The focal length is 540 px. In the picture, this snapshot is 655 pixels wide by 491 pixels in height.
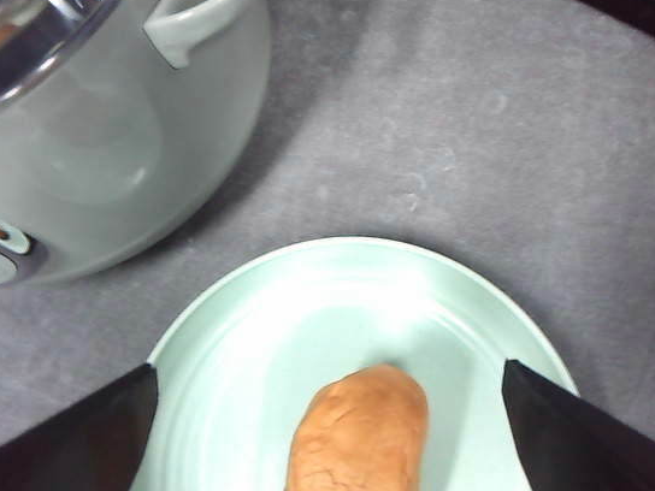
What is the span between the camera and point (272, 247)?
0.293 m

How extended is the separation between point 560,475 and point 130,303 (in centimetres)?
24.7

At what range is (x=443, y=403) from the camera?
0.244 m

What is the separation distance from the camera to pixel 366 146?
11.92 inches

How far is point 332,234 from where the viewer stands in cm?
28.9

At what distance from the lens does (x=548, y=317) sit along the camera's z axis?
0.253 meters

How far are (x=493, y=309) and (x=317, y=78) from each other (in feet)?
0.569

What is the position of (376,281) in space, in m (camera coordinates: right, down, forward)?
(0.024, 0.017, 0.262)

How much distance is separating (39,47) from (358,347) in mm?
177

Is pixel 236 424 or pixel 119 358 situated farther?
pixel 119 358

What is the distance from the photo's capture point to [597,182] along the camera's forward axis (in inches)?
10.66

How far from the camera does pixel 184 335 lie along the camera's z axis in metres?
0.259

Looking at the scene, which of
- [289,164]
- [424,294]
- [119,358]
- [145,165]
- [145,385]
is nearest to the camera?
[145,385]

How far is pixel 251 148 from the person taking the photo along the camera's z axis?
31.7 centimetres

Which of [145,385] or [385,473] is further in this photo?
[385,473]

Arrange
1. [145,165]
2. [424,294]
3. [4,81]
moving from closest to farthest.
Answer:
[4,81] → [145,165] → [424,294]

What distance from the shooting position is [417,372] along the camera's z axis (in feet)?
0.823

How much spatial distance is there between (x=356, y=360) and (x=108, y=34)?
0.558 feet

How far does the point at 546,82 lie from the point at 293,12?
160mm

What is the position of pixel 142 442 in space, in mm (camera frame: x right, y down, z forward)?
(-39, 42, 116)

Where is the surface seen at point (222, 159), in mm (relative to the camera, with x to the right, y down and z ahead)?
(-52, -43, 272)

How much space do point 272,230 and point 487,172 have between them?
117 millimetres

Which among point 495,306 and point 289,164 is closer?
point 495,306
